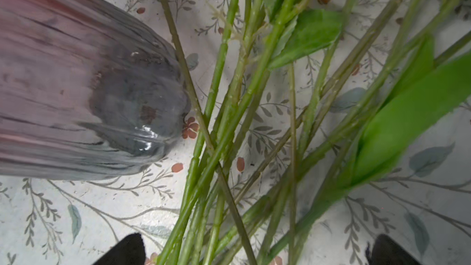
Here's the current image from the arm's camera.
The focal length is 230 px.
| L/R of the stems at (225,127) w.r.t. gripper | left |
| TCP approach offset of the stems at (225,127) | 58mm |
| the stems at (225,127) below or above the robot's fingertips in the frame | above |
